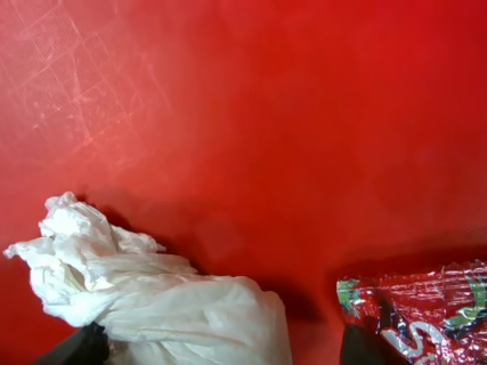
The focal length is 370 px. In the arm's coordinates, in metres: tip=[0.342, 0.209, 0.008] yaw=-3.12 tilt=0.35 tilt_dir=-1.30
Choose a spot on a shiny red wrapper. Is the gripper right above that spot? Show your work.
Shiny red wrapper: pixel (465, 319)
Going straight down, the gripper lands at: (222, 340)
Error right in the picture: about 0.063 m
Error up in the picture: about 0.006 m
Picture right, in the arm's axes = (cos(yaw), sin(yaw)) = (cos(-3.12), sin(-3.12)) = (-1.000, -0.022)
Picture up, in the arm's axes = (-sin(yaw), cos(yaw)) = (0.022, -1.000)
Move = error right * picture right + error up * picture up = 0.063 * (-1.000, -0.022) + 0.006 * (0.022, -1.000) = (-0.063, -0.007) m
New position = tip + move = (0.342, 0.209) + (-0.063, -0.007) = (0.279, 0.202) m
Length of the move = sqrt((-0.063)^2 + (-0.007)^2) = 0.063 m
Lined up (within 0.02 m)? 0.063 >= 0.02, so no
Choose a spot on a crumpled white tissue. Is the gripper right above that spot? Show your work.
Crumpled white tissue: pixel (170, 319)
Going straight down, the gripper lands at: (222, 340)
Error right in the picture: about -0.012 m
Error up in the picture: about 0.007 m
Picture right, in the arm's axes = (cos(yaw), sin(yaw)) = (cos(-3.12), sin(-3.12)) = (-1.000, -0.022)
Picture up, in the arm's axes = (-sin(yaw), cos(yaw)) = (0.022, -1.000)
Move = error right * picture right + error up * picture up = -0.012 * (-1.000, -0.022) + 0.007 * (0.022, -1.000) = (0.012, -0.007) m
New position = tip + move = (0.342, 0.209) + (0.012, -0.007) = (0.354, 0.202) m
Length of the move = sqrt(0.012^2 + (-0.007)^2) = 0.014 m
Lined up (within 0.02 m)? 0.014 < 0.02, so yes
